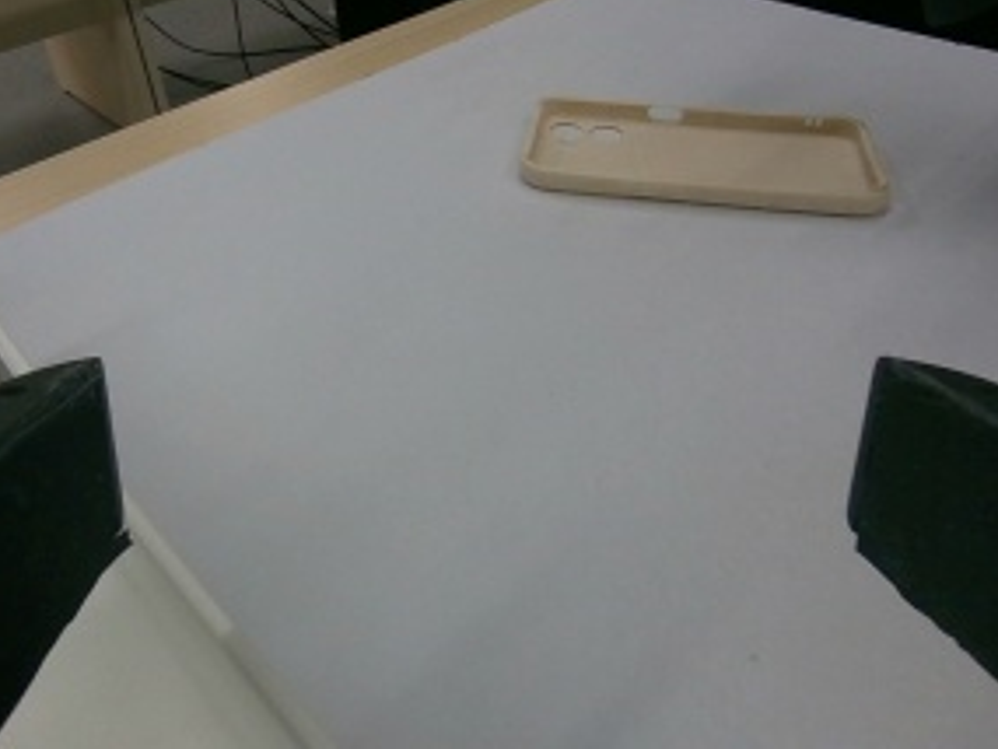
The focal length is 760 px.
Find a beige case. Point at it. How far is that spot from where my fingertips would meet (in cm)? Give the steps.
Where the fingertips would meet: at (487, 379), depth ≈ 11.4 cm
Beige case: at (765, 162), depth ≈ 38.1 cm
Forward = object depth − fingertip depth = 38.1 − 11.4 = 26.7 cm
Right of the fingertips ≈ 16.2 cm
Down from the fingertips ≈ -9.1 cm
Distance = √(forward² + right² + down²) = √(26.7² + 16.2² + (-9.1)²) = 32.5 cm
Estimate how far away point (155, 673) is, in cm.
20.4
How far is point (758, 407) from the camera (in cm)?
26.9
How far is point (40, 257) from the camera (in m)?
0.35
